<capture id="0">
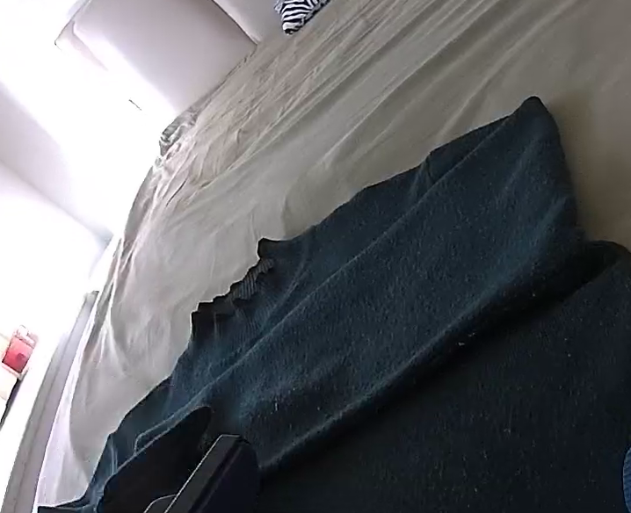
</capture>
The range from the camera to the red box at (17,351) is 222 centimeters.
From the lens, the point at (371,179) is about 39 centimeters away.
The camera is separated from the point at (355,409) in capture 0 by 24 centimeters.
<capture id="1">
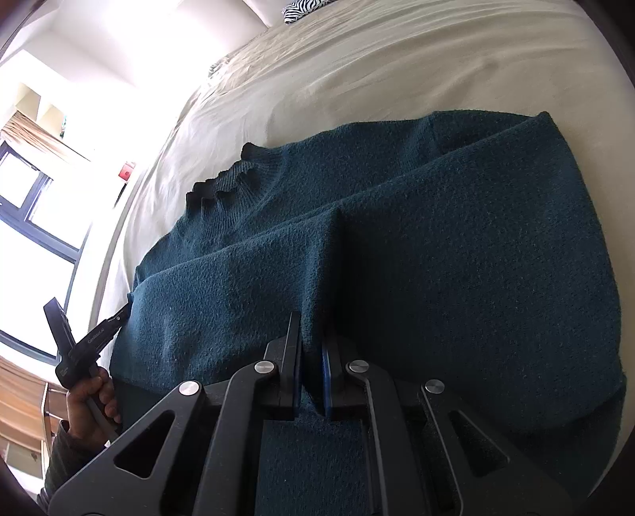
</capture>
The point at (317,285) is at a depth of 11 centimeters.
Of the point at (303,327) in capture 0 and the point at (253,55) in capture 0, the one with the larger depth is the point at (253,55) in capture 0.
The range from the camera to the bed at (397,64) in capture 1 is 17 centimeters.
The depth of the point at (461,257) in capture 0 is 25 centimeters.
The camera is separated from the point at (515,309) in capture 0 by 20 centimeters.
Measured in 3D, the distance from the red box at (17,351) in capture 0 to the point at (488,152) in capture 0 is 249 centimeters.
